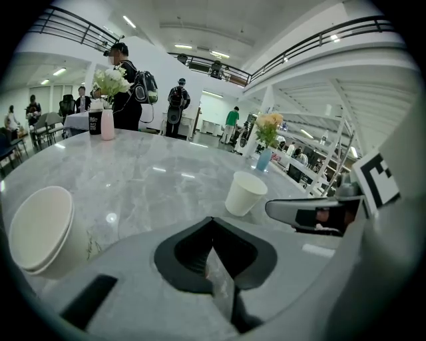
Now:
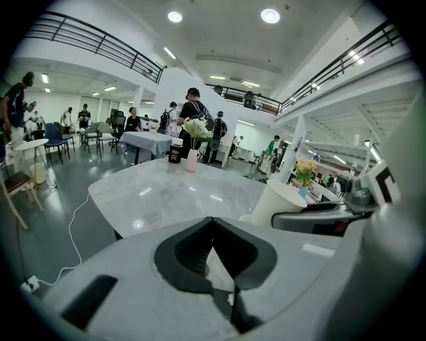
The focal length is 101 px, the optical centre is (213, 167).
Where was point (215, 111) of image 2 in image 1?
[176, 79]
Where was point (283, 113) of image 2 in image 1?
[251, 84]
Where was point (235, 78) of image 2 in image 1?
[203, 48]
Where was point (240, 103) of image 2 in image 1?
[206, 73]
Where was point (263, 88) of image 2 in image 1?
[234, 59]
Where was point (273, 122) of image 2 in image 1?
[241, 94]
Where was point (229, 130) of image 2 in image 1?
[193, 101]
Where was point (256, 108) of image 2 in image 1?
[223, 78]
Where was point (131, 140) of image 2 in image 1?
[73, 123]
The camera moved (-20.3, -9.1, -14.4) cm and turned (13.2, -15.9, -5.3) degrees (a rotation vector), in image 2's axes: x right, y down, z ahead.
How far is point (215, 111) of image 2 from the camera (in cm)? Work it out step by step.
Match in image 1: (176, 79)
Lens distortion: too large to triangulate
Depth by eye ≈ 345.6 cm
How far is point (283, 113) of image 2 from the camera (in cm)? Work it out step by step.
Match in image 1: (251, 84)
Lens distortion: too large to triangulate
Depth by eye ≈ 336.0 cm
